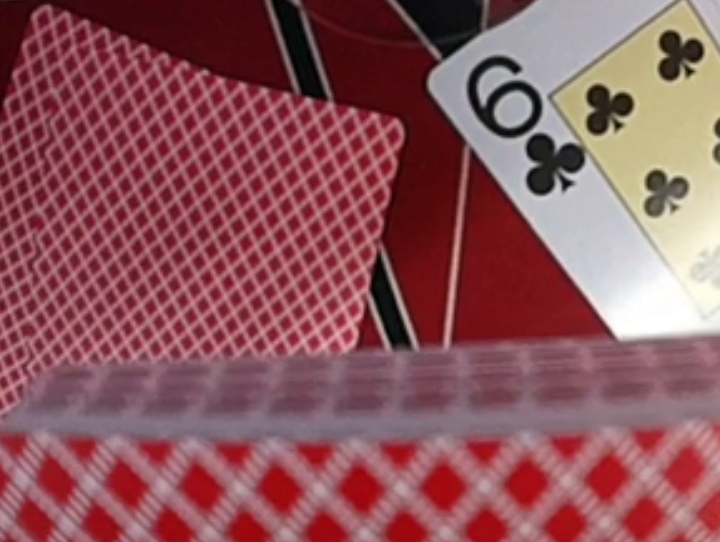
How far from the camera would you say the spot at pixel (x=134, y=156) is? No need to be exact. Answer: It's about 15 cm away.
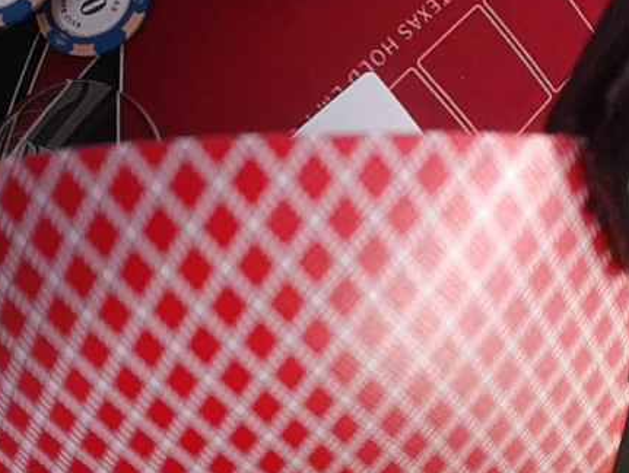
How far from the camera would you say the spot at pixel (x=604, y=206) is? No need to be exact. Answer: It's about 3 cm away.
